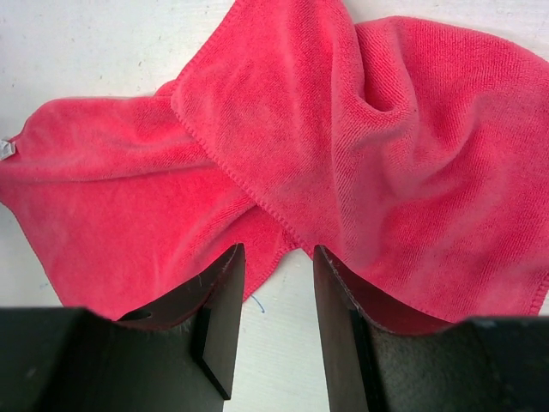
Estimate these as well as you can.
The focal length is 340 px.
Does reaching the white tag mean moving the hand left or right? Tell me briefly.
It's left for the white tag.
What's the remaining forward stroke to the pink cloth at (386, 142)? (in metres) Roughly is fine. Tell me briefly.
Looks like 0.05 m.
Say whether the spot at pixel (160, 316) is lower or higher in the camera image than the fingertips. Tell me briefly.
The spot at pixel (160, 316) is lower in the camera image.
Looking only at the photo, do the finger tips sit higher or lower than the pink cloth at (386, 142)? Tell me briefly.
The finger tips are lower in the photo.
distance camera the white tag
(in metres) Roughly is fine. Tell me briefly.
Somewhere near 0.34 m.
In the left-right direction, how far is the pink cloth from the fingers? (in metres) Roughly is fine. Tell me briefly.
Just about 0.05 m to the right.
